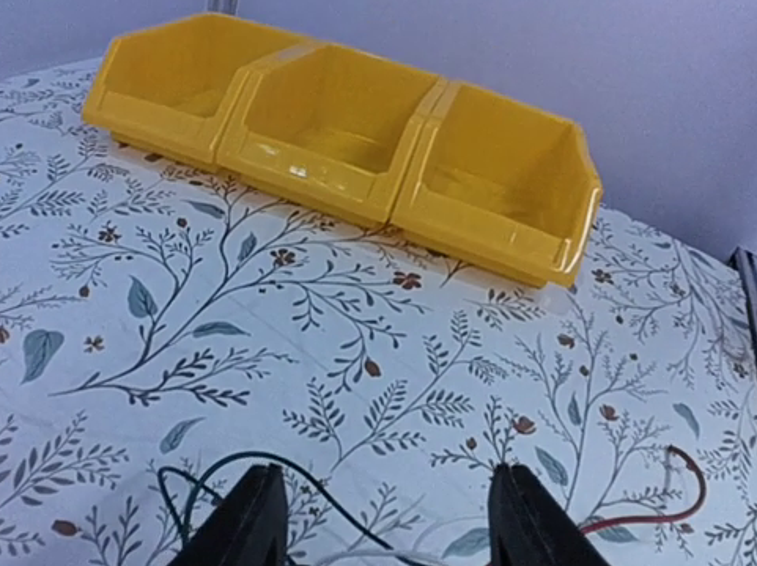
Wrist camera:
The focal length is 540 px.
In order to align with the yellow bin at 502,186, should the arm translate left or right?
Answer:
right
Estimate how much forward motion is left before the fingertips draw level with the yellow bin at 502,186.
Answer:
roughly 36.8 centimetres
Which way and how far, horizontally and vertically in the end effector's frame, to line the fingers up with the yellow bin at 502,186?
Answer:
10.0 centimetres right; 8.7 centimetres down
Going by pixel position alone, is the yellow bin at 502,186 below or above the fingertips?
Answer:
above
